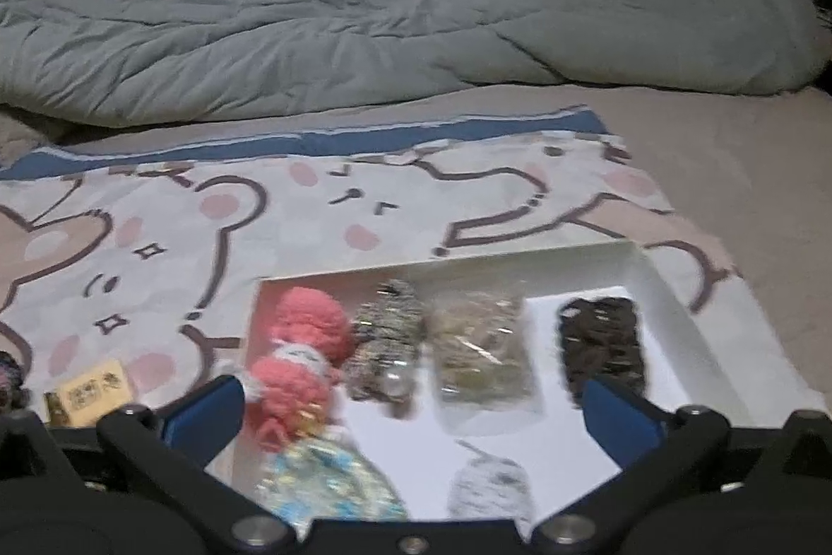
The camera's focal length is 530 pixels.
The true width of the pink crochet doll is 52 millimetres.
Relative to the camera, the pink crochet doll sits at a depth of 311 millimetres.
Between the white shallow box and the grey duvet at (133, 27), the one closer to the camera is the white shallow box.
